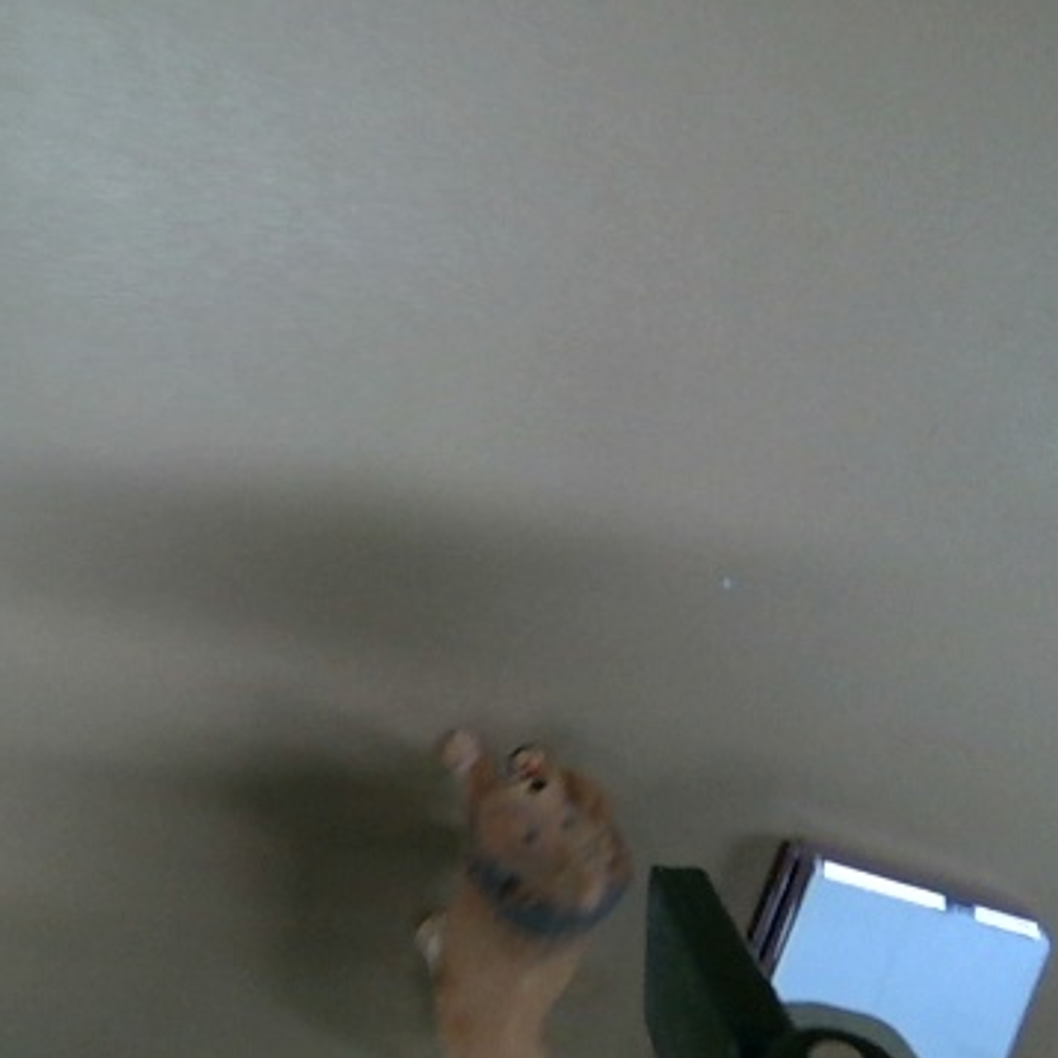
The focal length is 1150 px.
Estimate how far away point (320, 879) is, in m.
0.292
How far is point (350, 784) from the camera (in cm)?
29.0
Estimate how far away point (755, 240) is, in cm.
28.3
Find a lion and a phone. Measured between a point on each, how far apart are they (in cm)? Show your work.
Lion: pixel (512, 964), depth ~ 24.5 cm
Phone: pixel (911, 970), depth ~ 29.4 cm
Gap across the image ~ 11.1 cm
Depth gap = 29.4 - 24.5 = 4.9 cm
Straight-line distance = sqrt(gap across the image**2 + depth gap**2) = sqrt(11.1**2 + 4.9**2) = 12.1 cm
